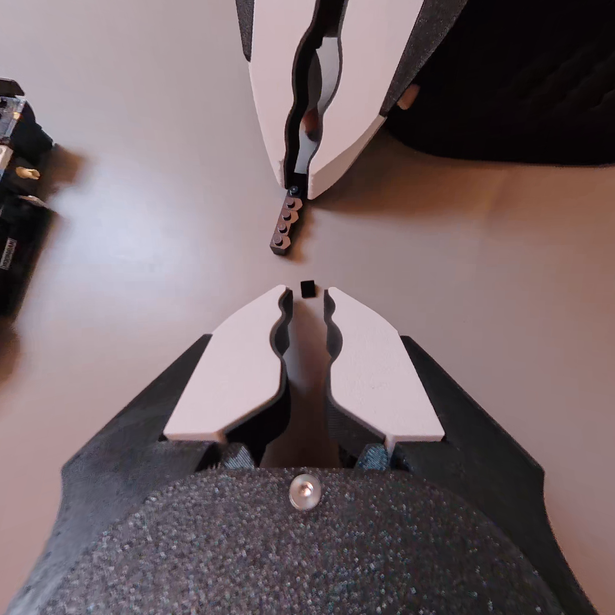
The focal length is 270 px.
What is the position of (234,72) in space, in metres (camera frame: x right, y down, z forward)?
(-0.050, -0.162, 0.184)

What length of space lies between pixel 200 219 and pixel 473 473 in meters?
0.17

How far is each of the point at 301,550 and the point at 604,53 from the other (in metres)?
0.30

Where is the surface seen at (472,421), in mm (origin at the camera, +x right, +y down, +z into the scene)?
(41, 28, 66)

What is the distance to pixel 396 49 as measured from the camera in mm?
102

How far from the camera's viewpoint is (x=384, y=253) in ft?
0.52

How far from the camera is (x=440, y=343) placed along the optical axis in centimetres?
14.7

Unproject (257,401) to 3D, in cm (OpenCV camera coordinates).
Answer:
(-1.3, 2.5, 7.0)

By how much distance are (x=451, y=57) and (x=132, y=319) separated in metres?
0.25

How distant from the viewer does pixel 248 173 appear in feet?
0.55

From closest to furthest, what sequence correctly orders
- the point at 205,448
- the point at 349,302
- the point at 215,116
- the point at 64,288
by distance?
the point at 205,448
the point at 349,302
the point at 64,288
the point at 215,116

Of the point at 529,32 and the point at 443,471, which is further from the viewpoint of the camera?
the point at 529,32

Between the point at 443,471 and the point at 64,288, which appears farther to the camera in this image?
the point at 64,288

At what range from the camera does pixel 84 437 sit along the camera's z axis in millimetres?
134

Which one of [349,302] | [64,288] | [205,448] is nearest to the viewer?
[205,448]

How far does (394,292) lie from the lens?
153mm

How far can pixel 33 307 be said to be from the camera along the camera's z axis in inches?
5.81

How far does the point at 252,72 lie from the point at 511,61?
0.16m

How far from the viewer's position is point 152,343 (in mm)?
145

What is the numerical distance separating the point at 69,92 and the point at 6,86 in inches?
1.87

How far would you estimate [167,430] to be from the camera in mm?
63

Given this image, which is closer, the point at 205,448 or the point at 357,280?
the point at 205,448

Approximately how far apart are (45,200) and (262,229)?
0.429 ft
